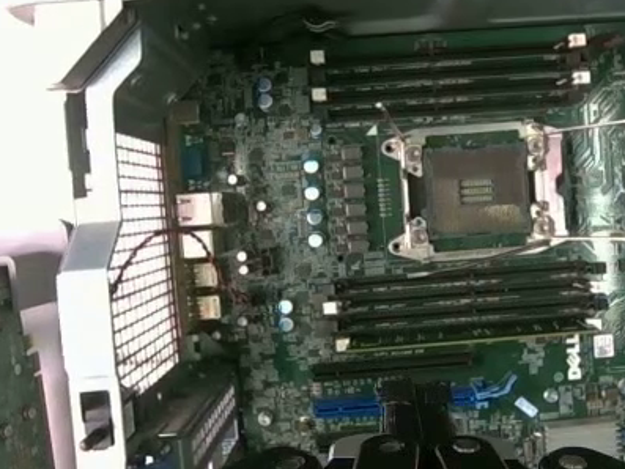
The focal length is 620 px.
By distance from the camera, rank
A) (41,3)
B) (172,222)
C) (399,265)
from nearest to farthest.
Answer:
(41,3), (172,222), (399,265)

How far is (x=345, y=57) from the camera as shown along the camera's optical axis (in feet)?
1.119

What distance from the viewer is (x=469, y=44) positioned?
13.40 inches

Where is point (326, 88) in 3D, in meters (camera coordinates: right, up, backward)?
(0.008, 0.079, -0.336)

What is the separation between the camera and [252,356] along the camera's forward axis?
1.189 feet

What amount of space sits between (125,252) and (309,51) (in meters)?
0.149

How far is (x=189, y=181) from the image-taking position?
0.351m

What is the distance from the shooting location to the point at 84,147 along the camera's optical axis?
0.228m

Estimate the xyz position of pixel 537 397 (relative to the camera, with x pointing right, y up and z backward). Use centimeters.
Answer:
(13.0, -9.4, -34.9)

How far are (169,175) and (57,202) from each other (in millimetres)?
98

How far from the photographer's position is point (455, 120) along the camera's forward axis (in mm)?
344

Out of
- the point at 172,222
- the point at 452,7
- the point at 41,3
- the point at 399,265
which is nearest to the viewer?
the point at 41,3

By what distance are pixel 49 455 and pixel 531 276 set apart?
29.3 cm

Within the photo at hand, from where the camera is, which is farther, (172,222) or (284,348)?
(284,348)

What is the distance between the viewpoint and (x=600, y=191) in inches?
13.34

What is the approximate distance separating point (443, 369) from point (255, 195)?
5.71 inches

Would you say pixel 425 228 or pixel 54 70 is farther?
pixel 425 228

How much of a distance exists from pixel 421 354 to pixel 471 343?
3.0 cm

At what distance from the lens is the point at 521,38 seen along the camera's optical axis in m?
0.336

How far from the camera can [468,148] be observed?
34.3cm

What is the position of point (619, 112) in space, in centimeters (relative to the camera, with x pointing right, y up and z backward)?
(17.6, 7.0, -33.5)

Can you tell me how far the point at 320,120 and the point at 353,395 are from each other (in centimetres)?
15.8
